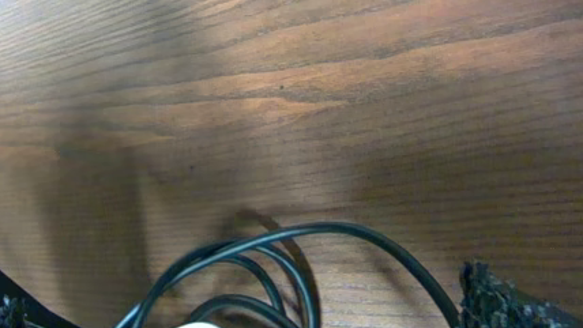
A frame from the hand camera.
Query: Is it the point at <119, 313> or the point at <542, 14> that's farther from the camera?
Result: the point at <119, 313>
Query: Please tell me the depth of the point at <217, 10> as seen from the camera.
Result: 26.9 centimetres
Query: The point at <226, 89> is how far from the point at <187, 86>?
Result: 3.0 centimetres
Query: Can you estimate how far the point at <22, 134> is from the point at <217, 10>?
Result: 18.5 centimetres
Query: From the camera's viewpoint, is the point at <22, 134> closer in than the point at <187, 86>? Yes or no?
Result: no
Query: Is the point at <492, 162> more in the foreground than the point at <226, 89>? Yes or no?
Result: yes
